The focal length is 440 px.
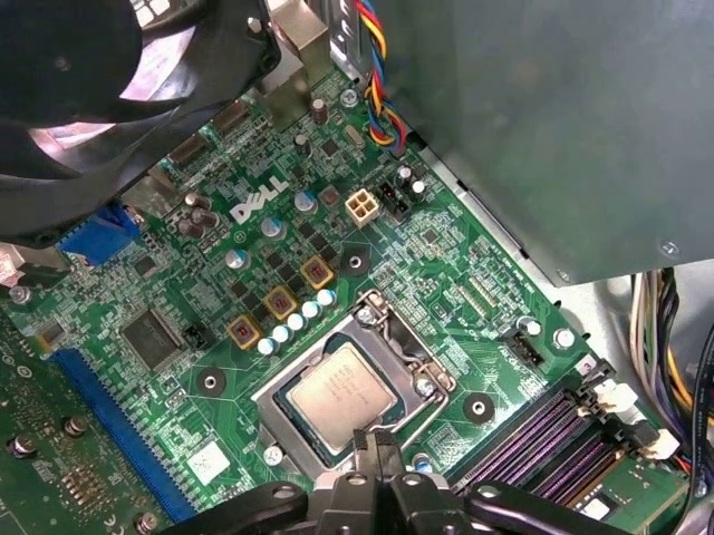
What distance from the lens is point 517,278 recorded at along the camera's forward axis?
0.587 ft

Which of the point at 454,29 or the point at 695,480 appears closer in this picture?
the point at 454,29

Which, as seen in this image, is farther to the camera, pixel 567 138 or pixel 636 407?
pixel 636 407

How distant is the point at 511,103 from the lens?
124 mm

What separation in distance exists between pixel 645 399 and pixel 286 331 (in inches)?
5.75

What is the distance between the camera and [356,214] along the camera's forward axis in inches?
6.91

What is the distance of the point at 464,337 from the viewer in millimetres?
176

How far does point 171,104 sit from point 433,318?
0.392 ft

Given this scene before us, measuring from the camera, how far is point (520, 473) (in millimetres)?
164

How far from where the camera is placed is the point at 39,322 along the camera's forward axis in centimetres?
18.0

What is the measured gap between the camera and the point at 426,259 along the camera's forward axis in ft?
0.59

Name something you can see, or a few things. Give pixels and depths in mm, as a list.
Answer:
- green board (447,269): 180 mm
- metal-framed socket (428,385): 173 mm

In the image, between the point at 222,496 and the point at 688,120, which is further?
the point at 222,496

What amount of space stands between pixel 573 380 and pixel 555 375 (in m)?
0.01

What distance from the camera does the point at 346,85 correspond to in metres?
0.19

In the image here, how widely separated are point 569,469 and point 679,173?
11.7cm

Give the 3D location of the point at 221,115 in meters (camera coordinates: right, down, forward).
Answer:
(-0.056, -0.065, 0.182)

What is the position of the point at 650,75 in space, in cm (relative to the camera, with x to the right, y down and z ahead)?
(5.5, -3.7, 8.2)
